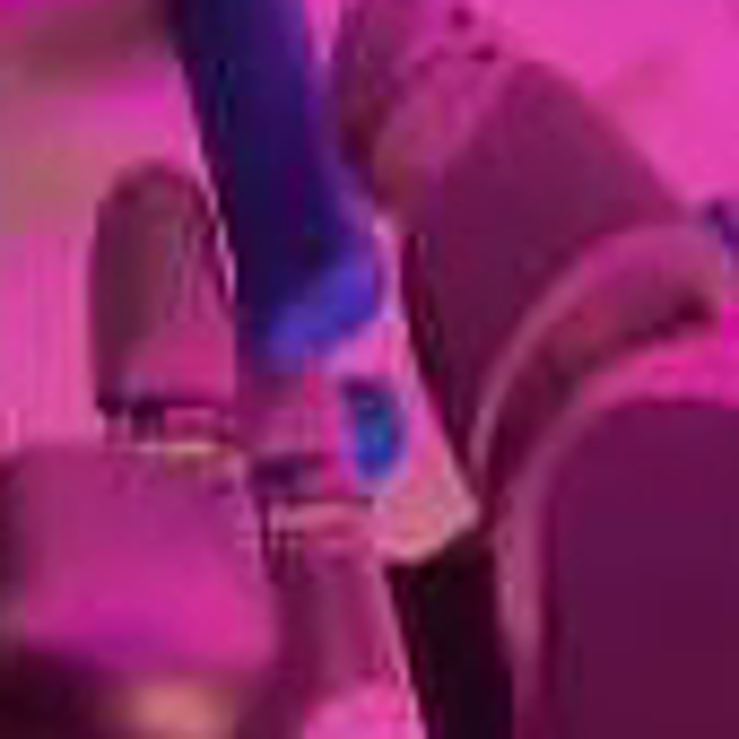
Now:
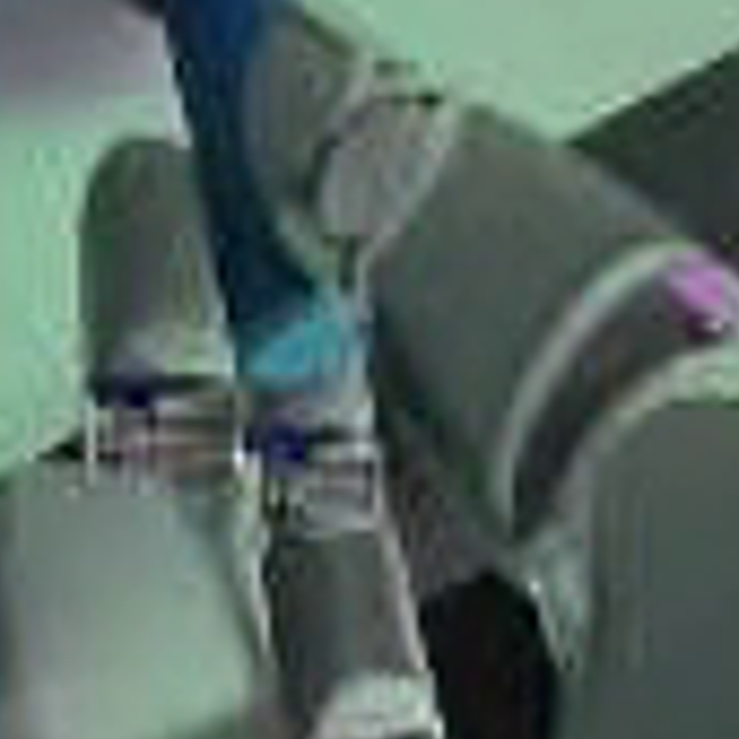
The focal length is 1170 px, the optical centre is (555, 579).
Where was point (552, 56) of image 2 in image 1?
out of view
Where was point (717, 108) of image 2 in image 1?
out of view
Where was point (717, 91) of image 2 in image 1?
out of view
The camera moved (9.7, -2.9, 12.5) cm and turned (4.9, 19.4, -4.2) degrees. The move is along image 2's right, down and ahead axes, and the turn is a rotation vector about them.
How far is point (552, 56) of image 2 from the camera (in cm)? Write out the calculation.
Match in image 1: out of view, so can't triangulate
Depth by eye ≈ 19.9 cm
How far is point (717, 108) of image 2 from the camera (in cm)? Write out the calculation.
Match in image 1: out of view, so can't triangulate
Depth by eye ≈ 25.6 cm
